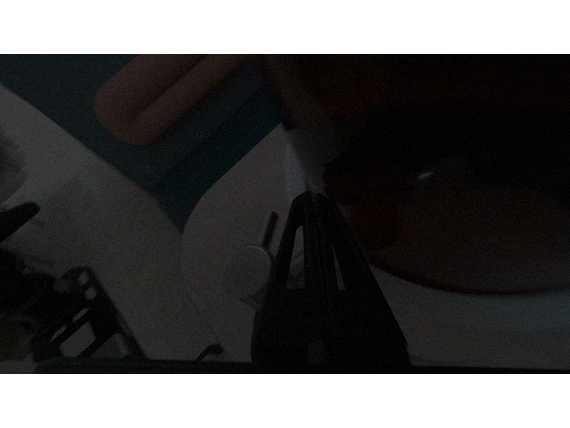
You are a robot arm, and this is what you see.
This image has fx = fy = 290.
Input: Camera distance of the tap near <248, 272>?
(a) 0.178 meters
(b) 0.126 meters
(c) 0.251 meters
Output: b
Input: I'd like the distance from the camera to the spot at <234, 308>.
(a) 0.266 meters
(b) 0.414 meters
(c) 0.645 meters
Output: b
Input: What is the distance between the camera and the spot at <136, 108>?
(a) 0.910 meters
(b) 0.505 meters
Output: a
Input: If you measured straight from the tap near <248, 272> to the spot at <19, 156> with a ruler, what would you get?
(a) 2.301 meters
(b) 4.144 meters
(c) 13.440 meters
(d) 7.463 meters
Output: b
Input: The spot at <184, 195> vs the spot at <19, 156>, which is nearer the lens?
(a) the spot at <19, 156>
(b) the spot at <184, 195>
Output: b
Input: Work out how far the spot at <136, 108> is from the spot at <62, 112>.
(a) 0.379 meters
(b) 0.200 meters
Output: b
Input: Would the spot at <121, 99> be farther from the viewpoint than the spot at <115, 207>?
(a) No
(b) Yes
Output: a
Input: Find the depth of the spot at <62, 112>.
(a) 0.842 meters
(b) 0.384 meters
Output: a
